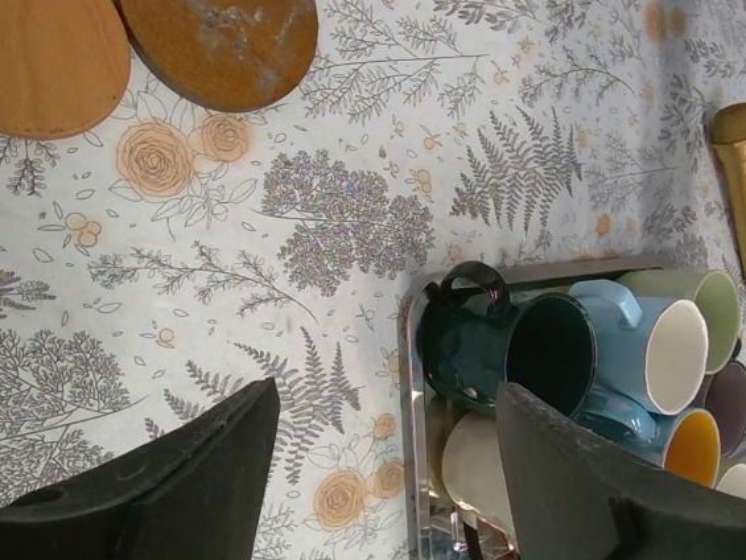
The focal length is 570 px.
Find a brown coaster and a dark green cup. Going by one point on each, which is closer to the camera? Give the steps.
Brown coaster: at (21, 60), depth ≈ 25.5 cm
Dark green cup: at (495, 340), depth ≈ 34.9 cm
Comparison: 25.5 < 34.9
Answer: brown coaster
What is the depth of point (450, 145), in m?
0.411
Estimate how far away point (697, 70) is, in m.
0.596
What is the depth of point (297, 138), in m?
0.343
